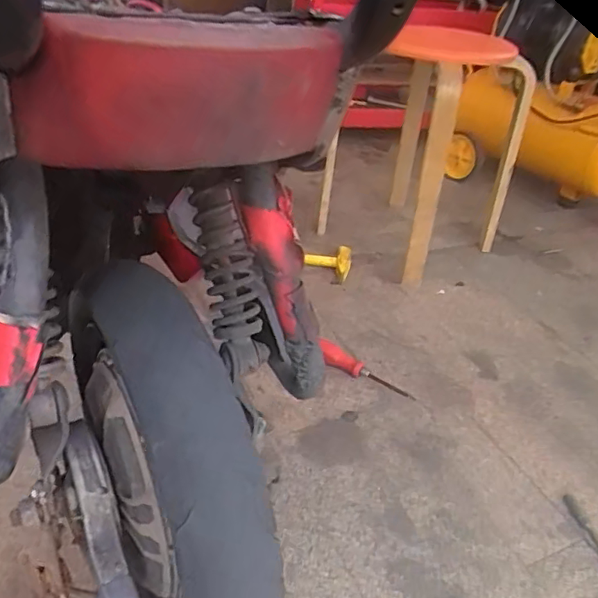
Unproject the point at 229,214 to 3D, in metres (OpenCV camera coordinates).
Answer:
(-0.055, -0.066, 0.435)

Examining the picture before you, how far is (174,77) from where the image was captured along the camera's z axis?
0.186 m

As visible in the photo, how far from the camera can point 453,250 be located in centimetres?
136.0

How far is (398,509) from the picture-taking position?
0.720 metres

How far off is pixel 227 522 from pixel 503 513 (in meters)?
0.529

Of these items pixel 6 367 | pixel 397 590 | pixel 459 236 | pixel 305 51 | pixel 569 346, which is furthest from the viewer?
pixel 459 236

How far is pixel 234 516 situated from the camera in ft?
1.073

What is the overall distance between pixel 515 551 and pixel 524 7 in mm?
1529

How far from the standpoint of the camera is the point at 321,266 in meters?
1.205

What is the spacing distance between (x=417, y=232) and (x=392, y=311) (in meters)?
0.176

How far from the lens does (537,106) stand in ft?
4.930

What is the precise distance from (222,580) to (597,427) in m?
0.747

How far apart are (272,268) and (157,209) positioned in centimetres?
25.6

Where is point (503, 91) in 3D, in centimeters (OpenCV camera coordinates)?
(64.3, -65.2, 173.8)

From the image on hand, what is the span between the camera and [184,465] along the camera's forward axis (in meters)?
0.324

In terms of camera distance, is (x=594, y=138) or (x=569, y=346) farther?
(x=594, y=138)

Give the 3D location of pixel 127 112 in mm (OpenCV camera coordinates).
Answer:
(-61, -66, 198)

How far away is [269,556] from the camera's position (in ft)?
1.117

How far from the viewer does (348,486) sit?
2.446ft

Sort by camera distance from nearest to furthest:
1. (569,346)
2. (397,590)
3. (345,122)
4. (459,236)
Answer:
1. (397,590)
2. (569,346)
3. (459,236)
4. (345,122)

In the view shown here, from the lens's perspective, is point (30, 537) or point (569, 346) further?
point (569, 346)

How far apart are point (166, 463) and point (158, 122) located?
207mm
